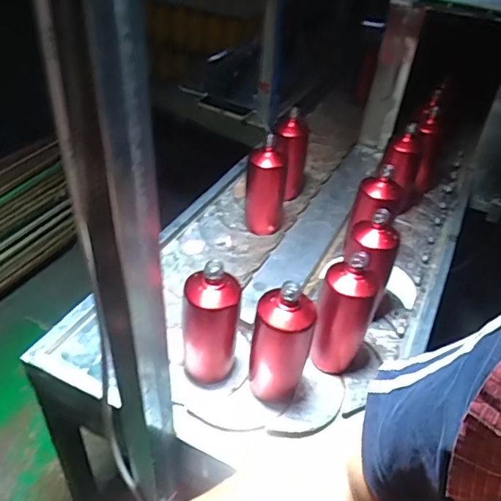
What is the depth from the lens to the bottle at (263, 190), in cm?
106.8
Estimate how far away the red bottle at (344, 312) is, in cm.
77.0
